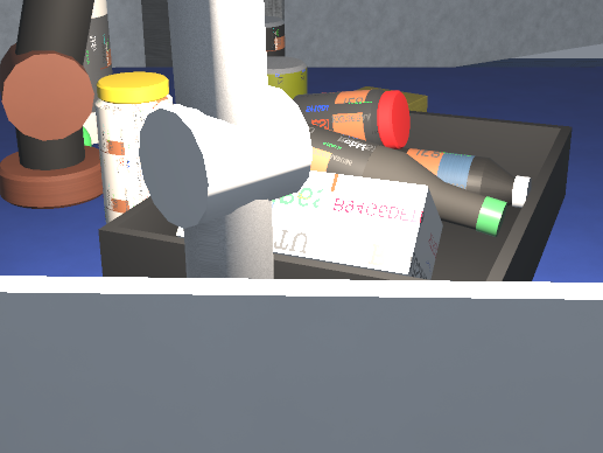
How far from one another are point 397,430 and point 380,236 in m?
0.183

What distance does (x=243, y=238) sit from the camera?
530 mm

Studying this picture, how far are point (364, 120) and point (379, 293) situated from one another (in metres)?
0.403

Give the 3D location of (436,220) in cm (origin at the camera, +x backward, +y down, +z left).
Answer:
(-72.1, -0.5, -10.7)

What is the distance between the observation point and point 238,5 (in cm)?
48.1

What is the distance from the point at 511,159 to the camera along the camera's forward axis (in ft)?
3.115

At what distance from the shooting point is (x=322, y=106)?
0.898 m

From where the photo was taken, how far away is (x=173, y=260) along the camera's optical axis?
26.45 inches

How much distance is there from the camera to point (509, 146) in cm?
94.5

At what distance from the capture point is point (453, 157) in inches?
34.67

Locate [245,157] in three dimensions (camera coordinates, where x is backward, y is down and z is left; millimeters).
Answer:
(-502, -39, 31)

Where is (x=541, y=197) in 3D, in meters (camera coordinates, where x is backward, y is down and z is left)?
(-0.755, -0.024, -0.199)

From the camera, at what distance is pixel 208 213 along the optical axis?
50.2 cm

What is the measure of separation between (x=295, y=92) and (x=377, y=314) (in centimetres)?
57.2

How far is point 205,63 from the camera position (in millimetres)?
489

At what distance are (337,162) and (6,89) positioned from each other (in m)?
0.347

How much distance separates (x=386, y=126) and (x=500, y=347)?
402mm
